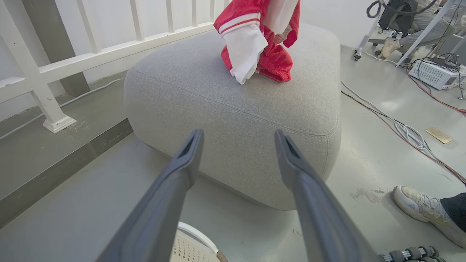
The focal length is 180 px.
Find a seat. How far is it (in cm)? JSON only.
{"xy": [233, 119], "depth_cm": 34.6}
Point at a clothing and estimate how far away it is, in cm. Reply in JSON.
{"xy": [272, 62], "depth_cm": 37.3}
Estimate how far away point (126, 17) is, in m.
0.84
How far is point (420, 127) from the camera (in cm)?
103.7
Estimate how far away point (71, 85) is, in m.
0.70
